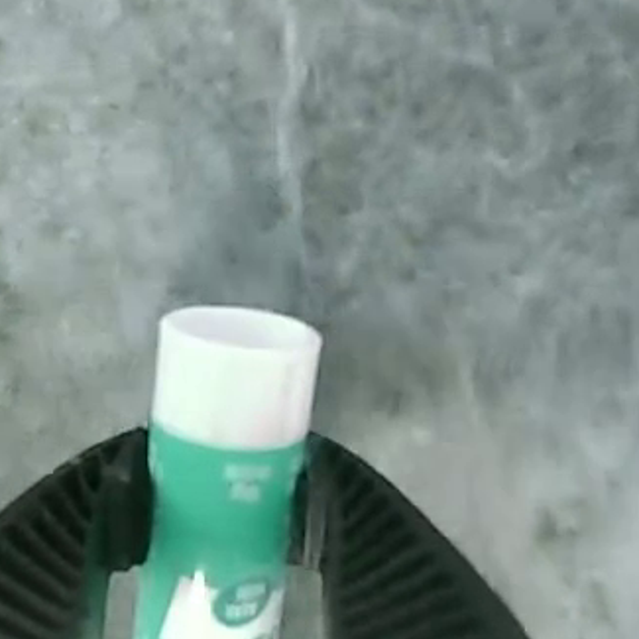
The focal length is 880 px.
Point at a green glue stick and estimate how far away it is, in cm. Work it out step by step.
Position in the image: (234, 374)
Edges: (149, 545), (284, 557)
Span in the image = sqrt((284 - 149)**2 + (557 - 545)**2) = 136 px
Physical span ~ 1.8 cm
Depth = focal length * physical span / span in the image = 880 * 1.8 / 136 = 11.6 cm
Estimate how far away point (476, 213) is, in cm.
12.3
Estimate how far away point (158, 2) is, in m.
0.122
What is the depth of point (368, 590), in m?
0.098
